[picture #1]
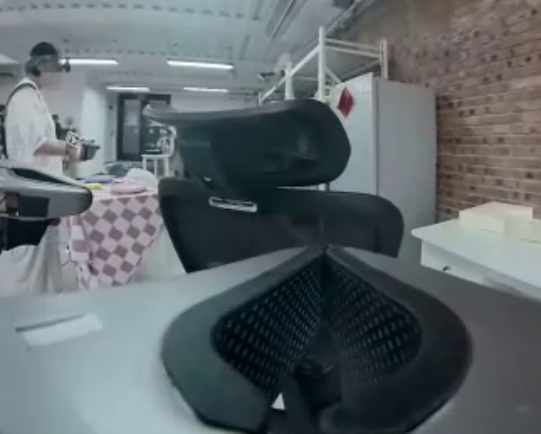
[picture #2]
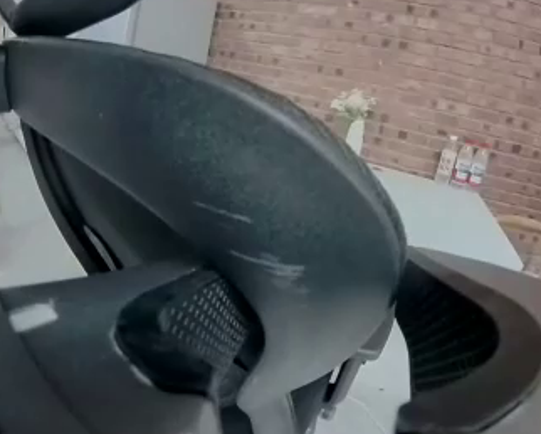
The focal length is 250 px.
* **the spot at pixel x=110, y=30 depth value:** 0.9 meters
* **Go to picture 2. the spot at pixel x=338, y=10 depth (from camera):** 0.9 meters
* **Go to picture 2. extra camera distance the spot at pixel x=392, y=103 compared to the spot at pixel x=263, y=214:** 0.9 meters
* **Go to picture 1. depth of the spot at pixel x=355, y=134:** 1.4 meters
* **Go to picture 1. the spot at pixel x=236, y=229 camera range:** 0.5 meters
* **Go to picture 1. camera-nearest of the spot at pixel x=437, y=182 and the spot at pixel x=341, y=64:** The spot at pixel x=437, y=182
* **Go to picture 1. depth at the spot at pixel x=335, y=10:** 2.0 meters
